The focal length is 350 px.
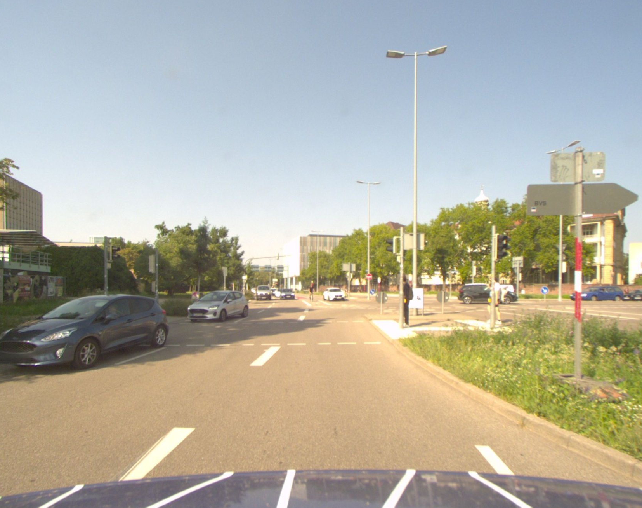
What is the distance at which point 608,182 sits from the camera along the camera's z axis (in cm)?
430

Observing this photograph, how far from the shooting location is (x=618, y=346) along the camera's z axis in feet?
19.4

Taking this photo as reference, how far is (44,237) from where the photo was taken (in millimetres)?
57438

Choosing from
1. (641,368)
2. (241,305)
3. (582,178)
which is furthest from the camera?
(241,305)

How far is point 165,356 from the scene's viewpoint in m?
8.31

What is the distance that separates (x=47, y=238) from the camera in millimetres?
58477

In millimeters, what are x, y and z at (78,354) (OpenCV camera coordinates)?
(-4654, 1909, 6206)

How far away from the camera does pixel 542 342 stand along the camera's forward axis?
7.00 m

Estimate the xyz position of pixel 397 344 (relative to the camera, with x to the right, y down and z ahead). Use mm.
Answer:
(1924, 2353, 9041)

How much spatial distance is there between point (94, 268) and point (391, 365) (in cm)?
4152

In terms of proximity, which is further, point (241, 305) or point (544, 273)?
point (544, 273)

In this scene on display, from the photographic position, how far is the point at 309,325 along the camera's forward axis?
1467 cm

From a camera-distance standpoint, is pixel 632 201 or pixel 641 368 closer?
pixel 632 201

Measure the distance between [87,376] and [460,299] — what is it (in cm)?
2631

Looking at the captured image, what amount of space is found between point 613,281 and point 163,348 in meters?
87.1

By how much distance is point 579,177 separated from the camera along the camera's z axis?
4.23m

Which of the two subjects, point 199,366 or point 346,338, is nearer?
point 199,366

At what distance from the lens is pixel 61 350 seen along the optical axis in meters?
5.97

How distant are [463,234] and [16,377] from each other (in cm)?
7539

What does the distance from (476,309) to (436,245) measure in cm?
3818

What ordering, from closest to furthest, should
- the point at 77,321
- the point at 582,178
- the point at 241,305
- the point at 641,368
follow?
the point at 582,178, the point at 641,368, the point at 77,321, the point at 241,305

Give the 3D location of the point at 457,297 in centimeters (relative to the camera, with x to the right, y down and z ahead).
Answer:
(1044, 349, 2823)

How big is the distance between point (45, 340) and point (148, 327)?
2521mm
